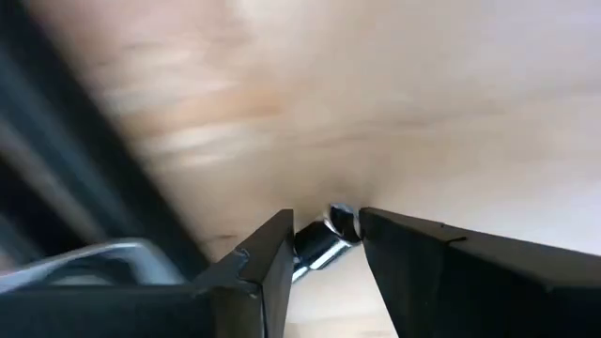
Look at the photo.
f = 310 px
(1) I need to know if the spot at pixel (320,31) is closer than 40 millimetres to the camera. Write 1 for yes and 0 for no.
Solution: 0
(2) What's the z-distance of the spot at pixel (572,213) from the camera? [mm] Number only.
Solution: 89
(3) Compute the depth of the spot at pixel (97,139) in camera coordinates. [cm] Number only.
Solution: 9.4
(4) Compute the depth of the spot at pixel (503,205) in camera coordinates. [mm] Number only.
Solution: 92
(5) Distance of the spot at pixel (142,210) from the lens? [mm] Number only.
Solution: 101
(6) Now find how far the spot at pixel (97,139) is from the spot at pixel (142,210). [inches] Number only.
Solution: 1.0
